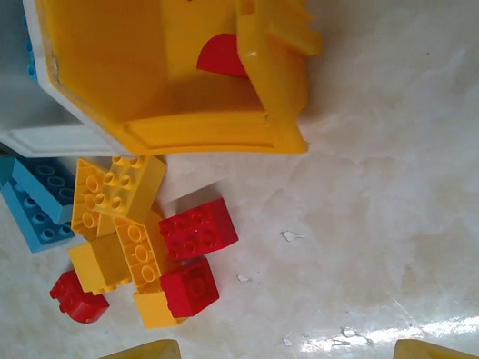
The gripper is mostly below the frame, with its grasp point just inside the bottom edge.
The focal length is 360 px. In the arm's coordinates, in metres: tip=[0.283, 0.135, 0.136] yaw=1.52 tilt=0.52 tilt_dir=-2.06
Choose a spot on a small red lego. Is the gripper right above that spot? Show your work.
Small red lego: at (190, 290)
Going straight down, the gripper lands at: (388, 236)
Offset right in the picture ≈ -0.125 m
Offset up in the picture ≈ -0.047 m
Picture right, in the arm's axes = (cos(yaw), sin(yaw)) = (cos(1.52), sin(1.52)) = (0.051, 0.999)
Picture up, in the arm's axes = (-sin(yaw), cos(yaw)) = (-0.999, 0.051)
Move = offset right × picture right + offset up × picture up = -0.125 × (0.051, 0.999) + (-0.047) × (-0.999, 0.051) = (0.041, -0.127) m
Goal = tip + move = (0.283, 0.135) + (0.041, -0.127) = (0.324, 0.008) m
Length of the move = √(0.041² + (-0.127)²) = 0.133 m
Lined up (within 0.02 m)? 0.133 ≥ 0.02, so no
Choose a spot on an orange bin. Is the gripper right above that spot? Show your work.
Orange bin: at (122, 56)
Going straight down, the gripper lands at: (388, 236)
Offset right in the picture ≈ -0.147 m
Offset up in the picture ≈ 0.102 m
Picture right, in the arm's axes = (cos(yaw), sin(yaw)) = (cos(1.52), sin(1.52)) = (0.051, 0.999)
Picture up, in the arm's axes = (-sin(yaw), cos(yaw)) = (-0.999, 0.051)
Move = offset right × picture right + offset up × picture up = -0.147 × (0.051, 0.999) + 0.102 × (-0.999, 0.051) = (-0.109, -0.142) m
Goal = tip + move = (0.283, 0.135) + (-0.109, -0.142) = (0.174, -0.007) m
Length of the move = √((-0.109)² + (-0.142)²) = 0.179 m
Lined up (within 0.02 m)? 0.179 ≥ 0.02, so no
